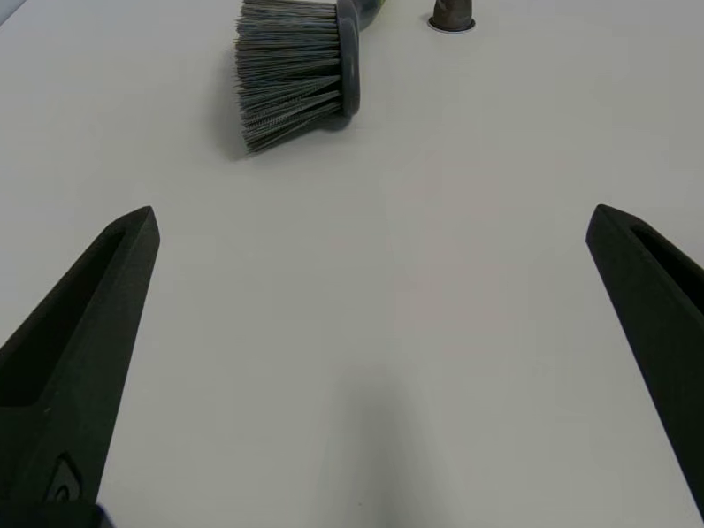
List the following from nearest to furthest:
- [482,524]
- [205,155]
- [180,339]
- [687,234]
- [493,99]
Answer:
[482,524] → [180,339] → [687,234] → [205,155] → [493,99]

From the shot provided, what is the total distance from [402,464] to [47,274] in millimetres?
176

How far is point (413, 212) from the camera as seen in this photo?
0.921 feet

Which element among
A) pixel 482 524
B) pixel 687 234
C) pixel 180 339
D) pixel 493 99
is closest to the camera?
pixel 482 524

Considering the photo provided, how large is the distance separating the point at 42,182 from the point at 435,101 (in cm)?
23.4

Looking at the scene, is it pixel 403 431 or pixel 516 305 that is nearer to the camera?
pixel 403 431

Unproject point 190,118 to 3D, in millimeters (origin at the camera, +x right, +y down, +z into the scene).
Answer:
(-99, -89, 345)

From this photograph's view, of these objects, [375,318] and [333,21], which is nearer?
[375,318]

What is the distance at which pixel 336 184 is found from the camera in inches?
11.67

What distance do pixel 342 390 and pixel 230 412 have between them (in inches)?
1.61

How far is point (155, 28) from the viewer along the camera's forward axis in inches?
17.57

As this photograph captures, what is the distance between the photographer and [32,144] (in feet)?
1.072

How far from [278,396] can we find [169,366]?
0.146 ft

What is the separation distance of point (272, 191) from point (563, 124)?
0.178 metres

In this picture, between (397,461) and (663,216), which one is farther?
(663,216)

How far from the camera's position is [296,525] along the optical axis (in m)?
0.175

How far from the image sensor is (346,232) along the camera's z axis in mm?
270

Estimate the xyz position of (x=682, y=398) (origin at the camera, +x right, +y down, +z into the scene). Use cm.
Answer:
(5.1, 2.1, 8.9)

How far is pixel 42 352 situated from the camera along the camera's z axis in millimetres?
83

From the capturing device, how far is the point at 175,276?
0.250 m

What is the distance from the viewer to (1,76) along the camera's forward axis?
0.390 m

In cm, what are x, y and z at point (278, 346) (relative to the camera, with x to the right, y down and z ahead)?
(-2.9, 3.2, 22.3)

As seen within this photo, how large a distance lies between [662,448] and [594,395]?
26 millimetres
